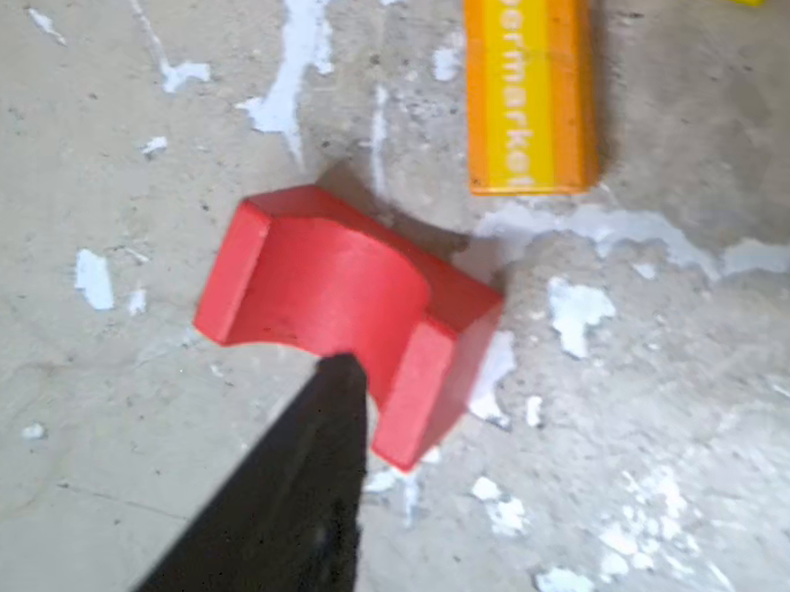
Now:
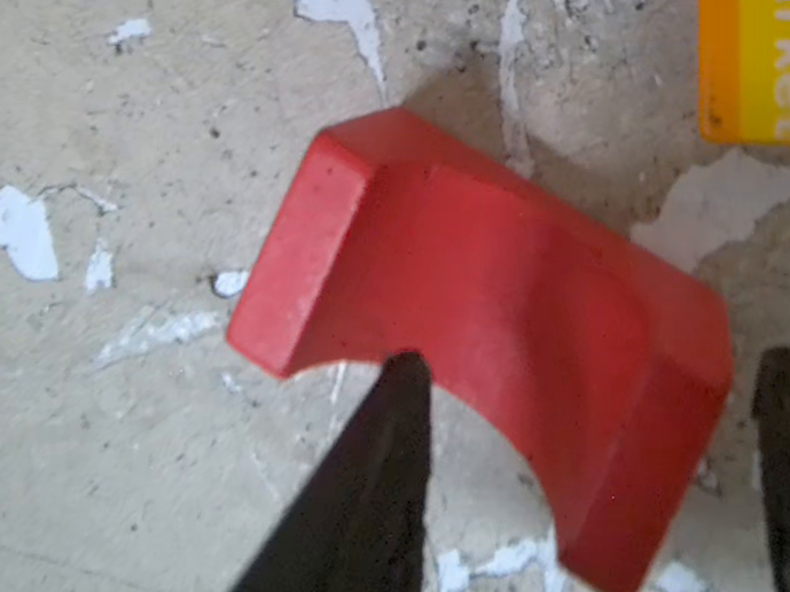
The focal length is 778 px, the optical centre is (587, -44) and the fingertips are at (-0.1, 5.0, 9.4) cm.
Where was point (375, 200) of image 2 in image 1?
[274, 239]
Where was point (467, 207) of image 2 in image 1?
[337, 243]
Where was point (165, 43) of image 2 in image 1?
[176, 151]
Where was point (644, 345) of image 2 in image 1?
[436, 325]
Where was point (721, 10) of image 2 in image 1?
[478, 114]
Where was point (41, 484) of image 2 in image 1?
[102, 446]
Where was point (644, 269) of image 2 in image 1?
[442, 277]
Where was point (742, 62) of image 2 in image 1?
[488, 145]
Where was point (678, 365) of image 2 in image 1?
[452, 335]
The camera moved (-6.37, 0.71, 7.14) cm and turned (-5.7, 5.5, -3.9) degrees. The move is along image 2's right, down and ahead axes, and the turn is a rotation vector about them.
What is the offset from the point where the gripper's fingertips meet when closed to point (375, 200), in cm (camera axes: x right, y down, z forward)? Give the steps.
In image 1: (274, 239)
Lens distortion: small
With the camera's turn undone = (274, 239) rotated by (5.7, -5.5, 3.9) degrees = (178, 140)
Shift in x = 178 − 375 = -197 px
Pixels from centre = 178 − 587 = -409 px
Depth = (focal length × move right − pixels from centre × move ahead) ÷ shift = (778 × (-6.37) − (-409) × 7.14) ÷ (-197) = (-4955.86 − (-2920.26)) ÷ (-197) = -2035.6 ÷ (-197) = 10.3 cm
Right of the camera ≈ -2.8 cm
Down from the camera ≈ 3.0 cm
From the fingertips = (right, down, depth) − fingertips = (-2.8, 3.0, 10.3) − (-0.1, 5.0, 9.4) = (-2.7, -2.0, 0.9) cm
Between the fingers? no
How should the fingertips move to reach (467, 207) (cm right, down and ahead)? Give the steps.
In image 1: (337, 243)
Lens distortion: small
With the camera's turn undone = (337, 243) rotated by (5.7, -5.5, 3.9) degrees = (244, 147)
Shift in x = 244 − 467 = -223 px
Pixels from centre = 244 − 587 = -343 px
Depth = (focal length × move right − pixels from centre × move ahead) ÷ shift = (778 × (-6.37) − (-343) × 7.14) ÷ (-223) = (-4955.86 − (-2449.02)) ÷ (-223) = -2506.84 ÷ (-223) = 11.2 cm
Right of the camera ≈ -1.7 cm
Down from the camera ≈ 3.4 cm
From the fingertips = (right, down, depth) − fingertips = (-1.7, 3.4, 11.2) − (-0.1, 5.0, 9.4) = (-1.6, -1.6, 1.8) cm
Between the fingers? no
